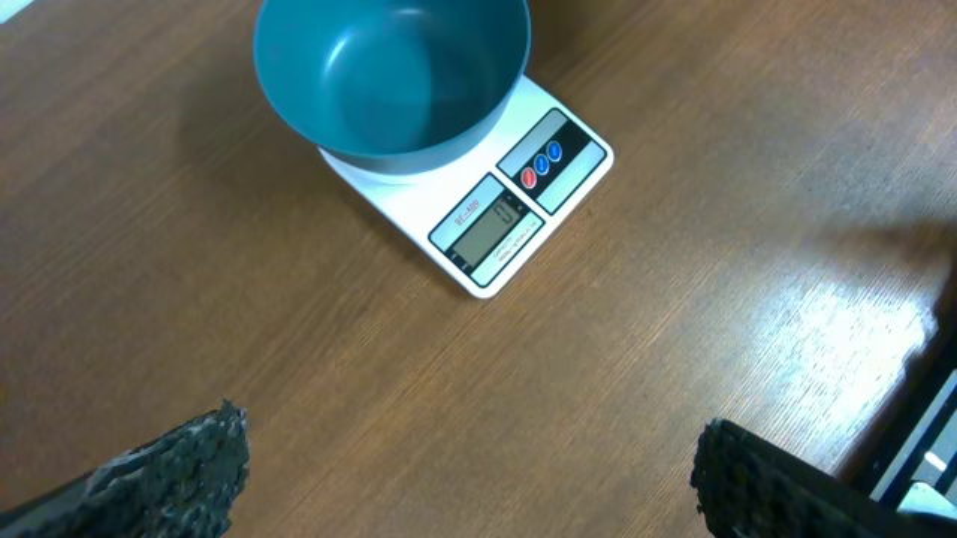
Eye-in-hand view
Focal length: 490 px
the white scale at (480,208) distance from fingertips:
26.7 cm
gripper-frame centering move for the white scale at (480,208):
0.1 cm to the right; 4.2 cm down
